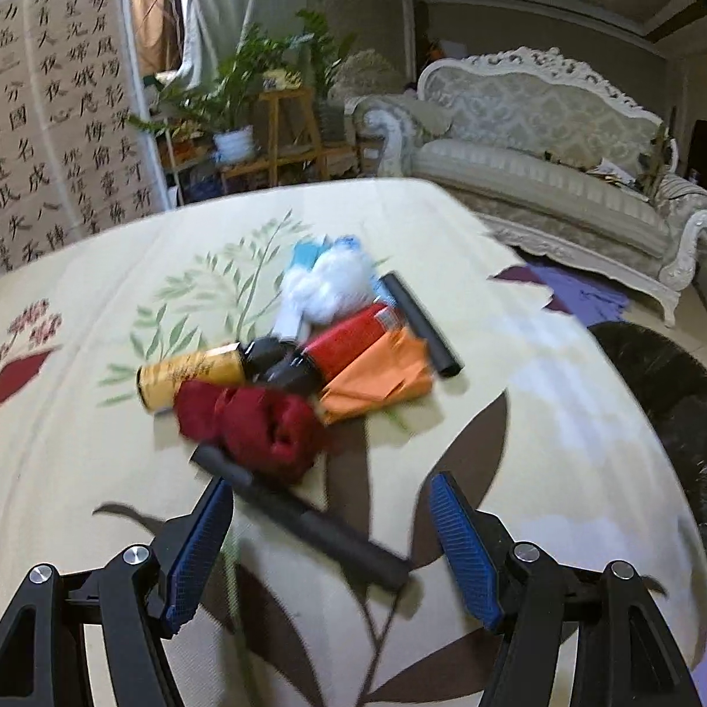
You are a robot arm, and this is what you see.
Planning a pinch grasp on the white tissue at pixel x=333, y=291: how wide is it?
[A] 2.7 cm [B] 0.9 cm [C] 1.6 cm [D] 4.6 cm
D
